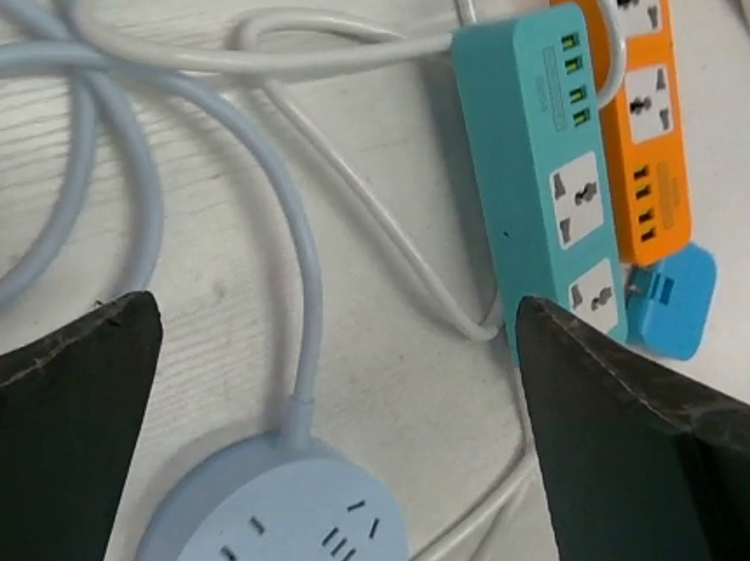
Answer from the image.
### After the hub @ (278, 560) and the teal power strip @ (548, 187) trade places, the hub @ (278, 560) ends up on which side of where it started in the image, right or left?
right

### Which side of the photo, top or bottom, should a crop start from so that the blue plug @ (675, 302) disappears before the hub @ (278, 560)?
top

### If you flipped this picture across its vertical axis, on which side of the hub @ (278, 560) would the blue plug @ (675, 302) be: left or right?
left

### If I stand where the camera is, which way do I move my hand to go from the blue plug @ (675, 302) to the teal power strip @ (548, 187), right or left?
left

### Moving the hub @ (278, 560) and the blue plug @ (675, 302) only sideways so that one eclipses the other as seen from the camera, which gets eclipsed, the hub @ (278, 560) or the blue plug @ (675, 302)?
the blue plug

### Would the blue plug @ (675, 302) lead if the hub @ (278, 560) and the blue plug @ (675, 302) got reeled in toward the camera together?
no

